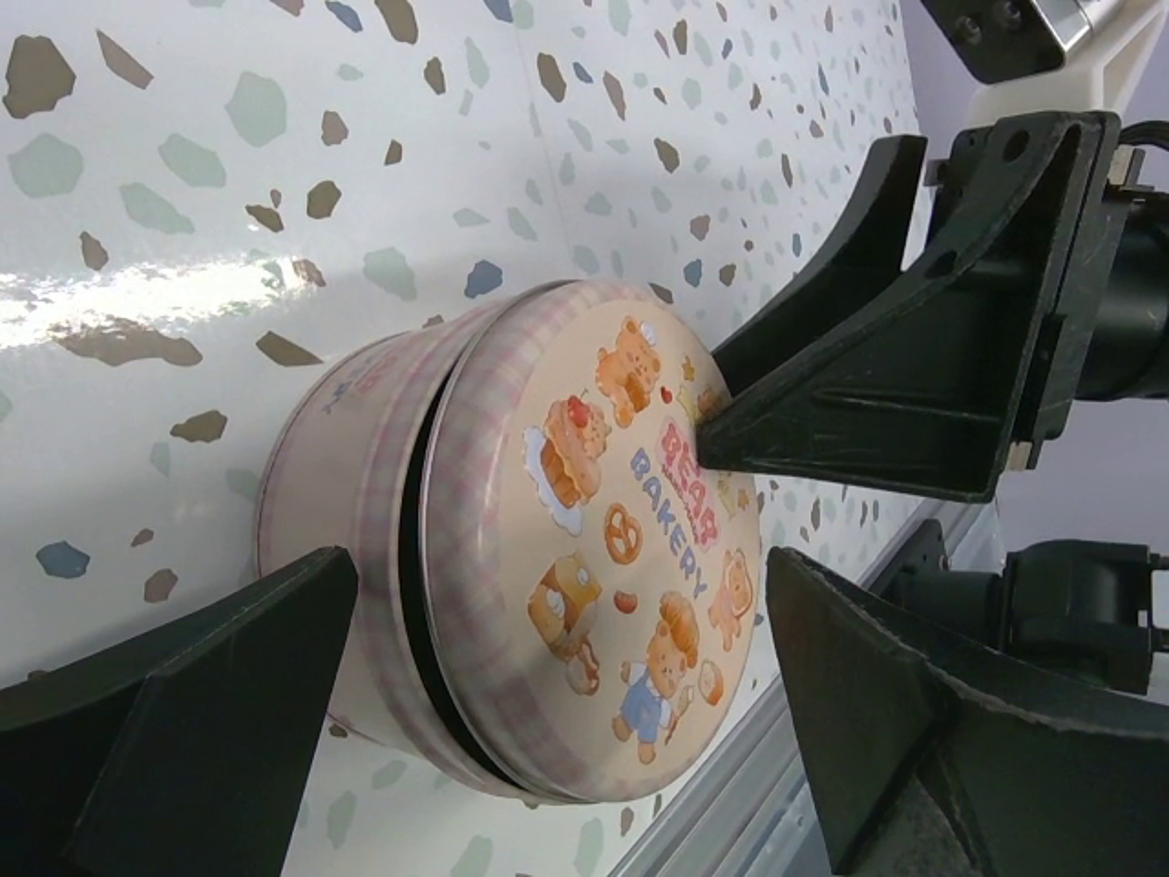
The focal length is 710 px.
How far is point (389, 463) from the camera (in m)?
0.149
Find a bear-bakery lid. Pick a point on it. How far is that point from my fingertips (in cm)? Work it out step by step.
Where the fingertips would meet: at (556, 562), depth: about 14.8 cm
Bear-bakery lid: at (590, 561), depth: about 16.3 cm
Forward = object depth - fingertip depth = 16.3 - 14.8 = 1.5 cm
Right of the fingertips: about 0.7 cm
Down from the fingertips: about 0.2 cm
Distance = sqrt(forward^2 + right^2 + down^2) = sqrt(1.5^2 + 0.7^2 + 0.2^2) = 1.7 cm
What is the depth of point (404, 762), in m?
0.217
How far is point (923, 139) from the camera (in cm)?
23.0
